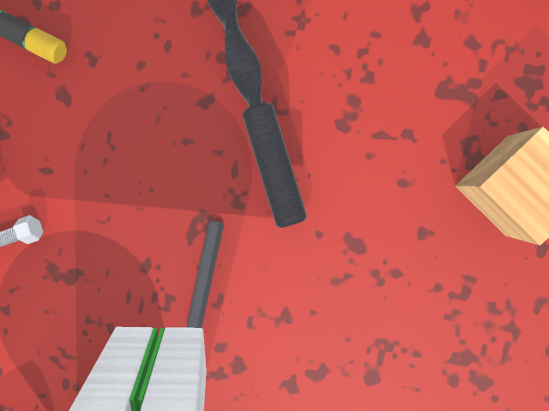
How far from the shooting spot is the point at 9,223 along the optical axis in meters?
0.19

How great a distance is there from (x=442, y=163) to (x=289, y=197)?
0.195 feet

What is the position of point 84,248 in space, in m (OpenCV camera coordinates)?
(-0.078, 0.018, 0.185)

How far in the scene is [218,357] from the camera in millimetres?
182

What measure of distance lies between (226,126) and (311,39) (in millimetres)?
46

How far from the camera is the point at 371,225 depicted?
0.17 m

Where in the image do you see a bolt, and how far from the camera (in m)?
(22,231), 0.177 m

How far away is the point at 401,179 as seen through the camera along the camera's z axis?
17.2 centimetres

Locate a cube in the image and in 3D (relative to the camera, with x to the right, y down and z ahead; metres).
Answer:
(514,186), at (0.076, -0.006, 0.143)

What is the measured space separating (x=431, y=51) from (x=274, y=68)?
0.194ft

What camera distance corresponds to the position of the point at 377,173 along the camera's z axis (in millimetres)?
173

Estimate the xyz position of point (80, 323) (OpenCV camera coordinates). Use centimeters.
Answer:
(-8.0, 4.9, 18.7)

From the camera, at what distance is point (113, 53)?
0.591 feet

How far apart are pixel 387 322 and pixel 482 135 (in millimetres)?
79

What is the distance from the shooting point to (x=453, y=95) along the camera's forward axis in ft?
0.55

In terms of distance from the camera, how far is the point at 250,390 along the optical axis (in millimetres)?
182
